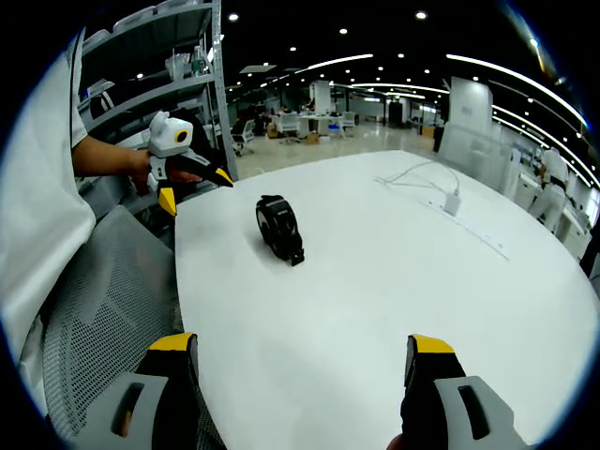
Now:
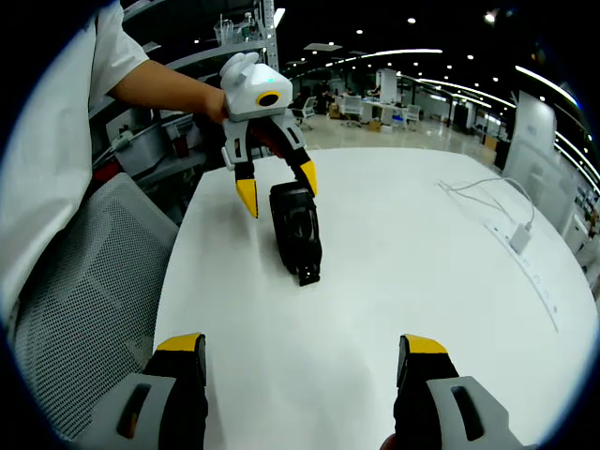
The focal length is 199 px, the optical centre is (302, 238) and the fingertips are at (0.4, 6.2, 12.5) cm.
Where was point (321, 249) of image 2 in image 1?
[301, 239]
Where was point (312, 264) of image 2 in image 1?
[297, 249]
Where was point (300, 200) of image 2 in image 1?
[283, 205]
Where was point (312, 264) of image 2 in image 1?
[297, 249]
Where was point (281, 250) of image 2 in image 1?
[272, 244]
